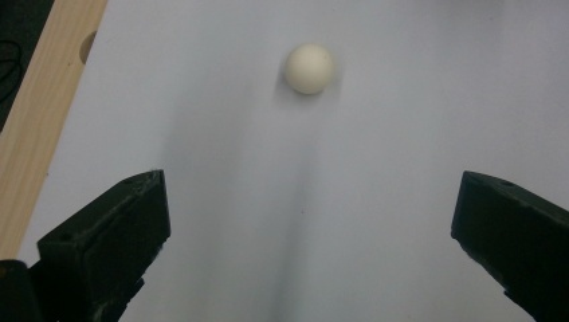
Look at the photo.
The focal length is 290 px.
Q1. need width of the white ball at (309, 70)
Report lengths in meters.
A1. 0.037 m.

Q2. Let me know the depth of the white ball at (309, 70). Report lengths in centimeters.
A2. 22.5 cm.

